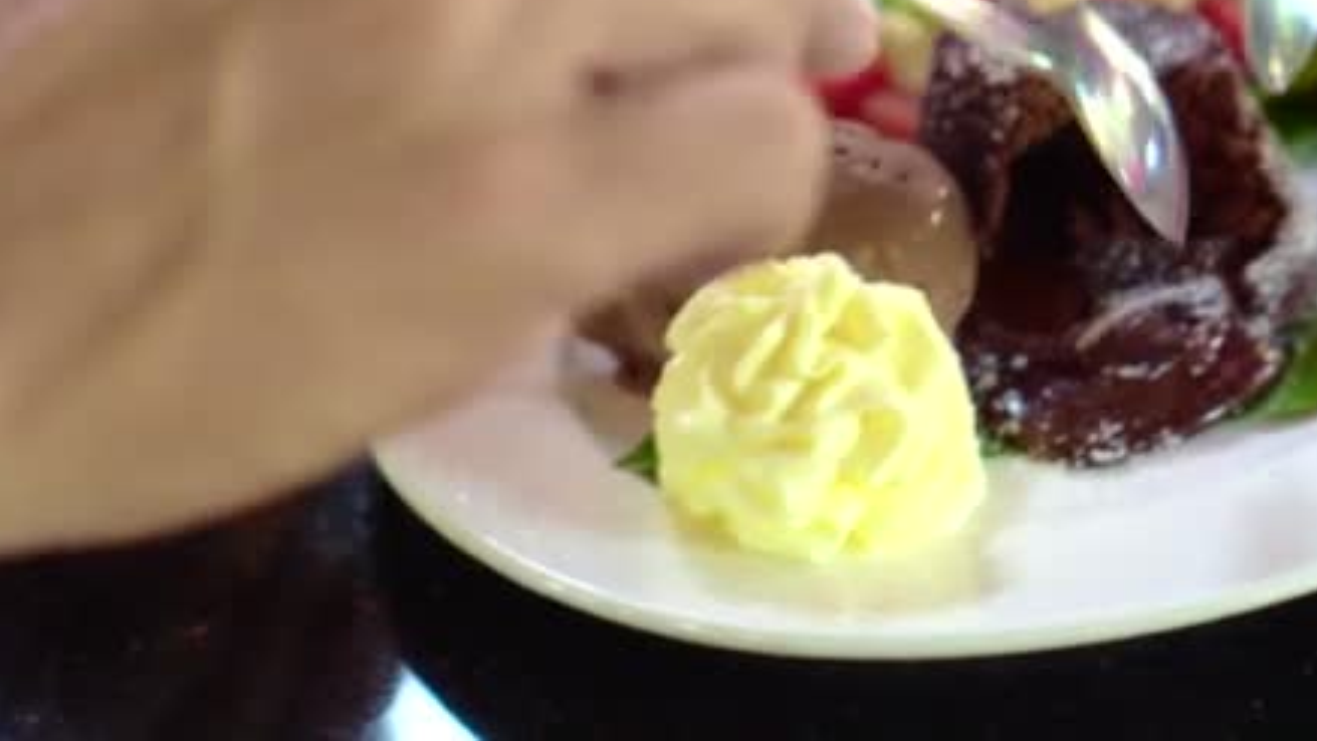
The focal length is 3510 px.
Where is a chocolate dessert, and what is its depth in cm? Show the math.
Pixel: (1098, 269)
Endpoints: (1098, 4), (1146, 450)
Apparent size = √((1146 − 1098)² + (450 − 4)²) = 449 px
Physical size ≈ 8.1 cm
Depth = focal length × physical size / apparent size = 3510 × 8.1 / 449 = 63.3 cm
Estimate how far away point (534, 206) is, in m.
0.421
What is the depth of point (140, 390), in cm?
42.2
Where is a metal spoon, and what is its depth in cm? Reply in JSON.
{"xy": [1065, 64], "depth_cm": 60.4}
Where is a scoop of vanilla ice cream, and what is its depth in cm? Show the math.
Pixel: (815, 414)
Endpoints: (667, 344), (983, 492)
Apparent size = √((983 − 667)² + (492 − 344)²) = 349 px
Physical size ≈ 5.5 cm
Depth = focal length × physical size / apparent size = 3510 × 5.5 / 349 = 55.3 cm
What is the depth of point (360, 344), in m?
0.421
